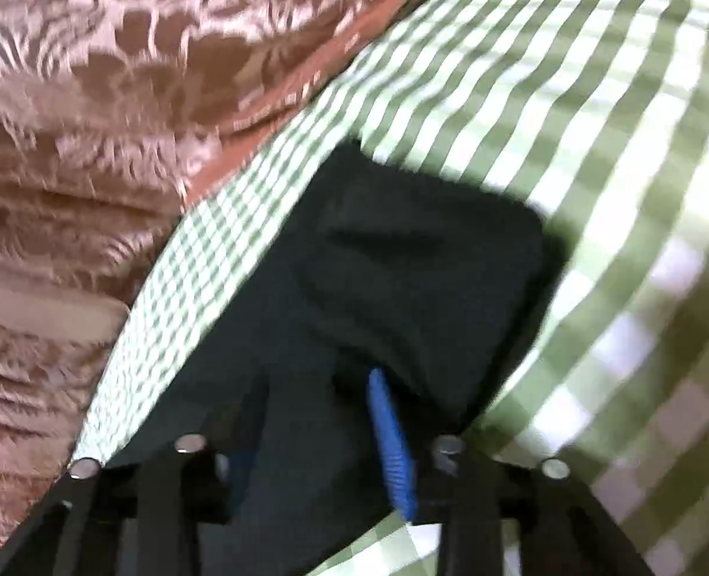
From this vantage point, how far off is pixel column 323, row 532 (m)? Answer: 0.118 m.
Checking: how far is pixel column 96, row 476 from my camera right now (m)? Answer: 0.058 m.
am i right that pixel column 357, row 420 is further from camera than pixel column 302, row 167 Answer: No.
